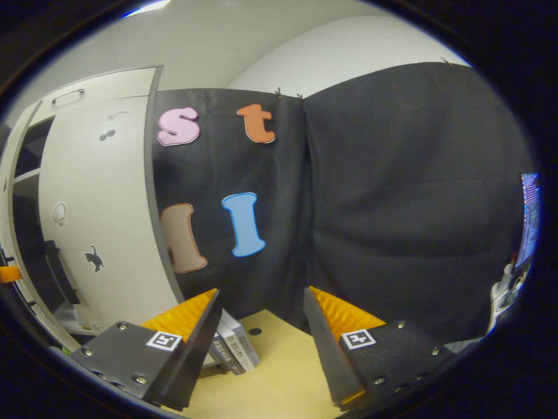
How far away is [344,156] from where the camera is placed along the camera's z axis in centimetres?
81.0

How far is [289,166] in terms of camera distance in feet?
2.871

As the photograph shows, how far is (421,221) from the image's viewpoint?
0.574 m

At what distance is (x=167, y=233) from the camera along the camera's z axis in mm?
573

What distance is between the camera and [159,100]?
1.876 feet

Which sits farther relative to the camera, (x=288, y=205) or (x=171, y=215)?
(x=288, y=205)

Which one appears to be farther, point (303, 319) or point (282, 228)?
point (303, 319)

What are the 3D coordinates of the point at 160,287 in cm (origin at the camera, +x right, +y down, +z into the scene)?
(-21.9, 16.6, 27.0)

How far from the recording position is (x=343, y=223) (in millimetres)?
825

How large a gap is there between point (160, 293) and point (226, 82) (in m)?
2.515

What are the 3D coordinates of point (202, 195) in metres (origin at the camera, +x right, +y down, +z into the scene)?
(-0.294, -0.061, 0.675)

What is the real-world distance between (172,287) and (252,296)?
615 mm

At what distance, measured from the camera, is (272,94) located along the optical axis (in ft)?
3.011

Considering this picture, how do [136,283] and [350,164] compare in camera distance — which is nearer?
[136,283]

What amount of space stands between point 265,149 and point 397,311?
42.95 inches

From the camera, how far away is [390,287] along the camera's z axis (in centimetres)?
67.5

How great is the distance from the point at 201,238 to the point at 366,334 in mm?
695

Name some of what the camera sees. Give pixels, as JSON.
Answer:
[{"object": "shoe cabinet", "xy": [64, 192]}, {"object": "wooden floor", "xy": [279, 372]}]
